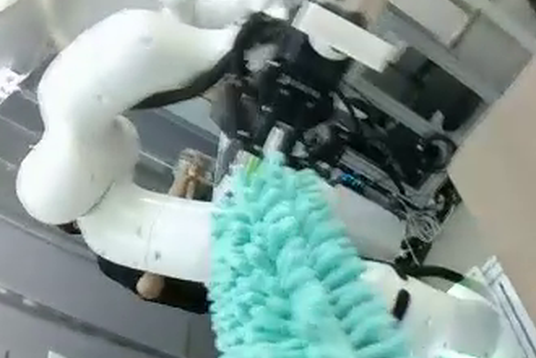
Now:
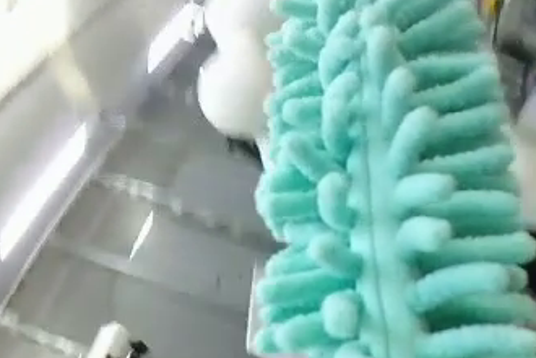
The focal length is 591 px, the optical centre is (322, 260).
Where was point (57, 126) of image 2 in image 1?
out of view
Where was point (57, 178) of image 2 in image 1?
out of view
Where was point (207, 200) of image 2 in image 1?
out of view
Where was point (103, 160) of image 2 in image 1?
out of view
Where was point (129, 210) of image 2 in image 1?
out of view
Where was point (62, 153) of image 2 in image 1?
out of view
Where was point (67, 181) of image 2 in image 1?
out of view
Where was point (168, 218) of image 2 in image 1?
out of view
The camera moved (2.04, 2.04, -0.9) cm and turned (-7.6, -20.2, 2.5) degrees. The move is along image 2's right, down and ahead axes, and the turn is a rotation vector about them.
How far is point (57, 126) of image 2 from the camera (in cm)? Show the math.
In image 1: out of view, so can't triangulate
Depth: about 283.9 cm
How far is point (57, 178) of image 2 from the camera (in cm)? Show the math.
In image 1: out of view, so can't triangulate
Depth: about 303.8 cm
